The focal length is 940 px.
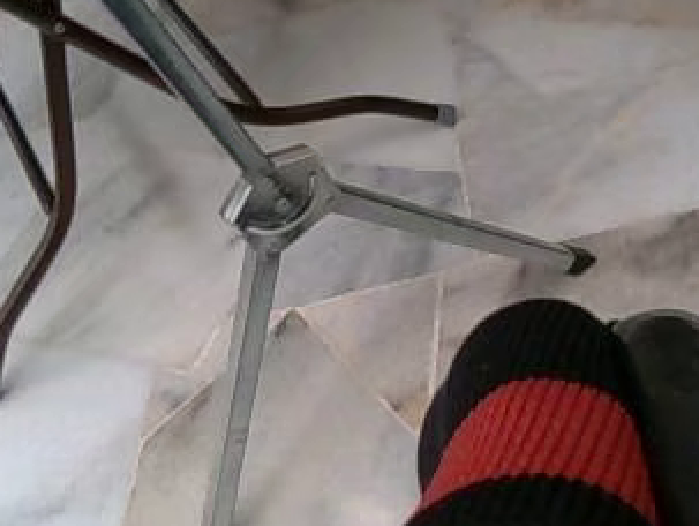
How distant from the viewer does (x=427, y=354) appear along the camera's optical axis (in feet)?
2.89

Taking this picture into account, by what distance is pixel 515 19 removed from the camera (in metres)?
1.15

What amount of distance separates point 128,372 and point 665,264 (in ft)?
1.84

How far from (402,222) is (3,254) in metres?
0.65

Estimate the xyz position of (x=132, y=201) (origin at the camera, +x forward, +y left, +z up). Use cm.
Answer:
(117.8, 26.0, 7.3)

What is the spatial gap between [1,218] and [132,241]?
0.23 metres

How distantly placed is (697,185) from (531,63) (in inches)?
11.13

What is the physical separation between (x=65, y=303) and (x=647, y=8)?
75.8cm

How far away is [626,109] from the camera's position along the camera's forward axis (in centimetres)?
98.7

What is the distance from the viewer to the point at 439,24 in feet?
3.91

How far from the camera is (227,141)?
647 millimetres

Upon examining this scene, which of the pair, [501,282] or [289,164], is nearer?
[289,164]

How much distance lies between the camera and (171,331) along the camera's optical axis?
1.02 m

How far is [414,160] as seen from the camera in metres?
1.05

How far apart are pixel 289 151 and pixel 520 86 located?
0.46 m

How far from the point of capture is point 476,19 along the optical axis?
117.2 centimetres

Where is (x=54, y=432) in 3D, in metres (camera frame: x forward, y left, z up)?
(0.992, 0.299, -0.175)

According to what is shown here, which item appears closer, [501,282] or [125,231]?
[501,282]

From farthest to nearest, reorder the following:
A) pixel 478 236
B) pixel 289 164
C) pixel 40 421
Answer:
pixel 40 421 > pixel 478 236 > pixel 289 164

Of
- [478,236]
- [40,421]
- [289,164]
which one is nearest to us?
[289,164]

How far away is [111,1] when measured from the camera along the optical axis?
1.835 feet

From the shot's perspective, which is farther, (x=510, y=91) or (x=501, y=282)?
(x=510, y=91)

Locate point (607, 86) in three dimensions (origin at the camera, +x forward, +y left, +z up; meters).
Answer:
(1.018, -0.289, 0.197)
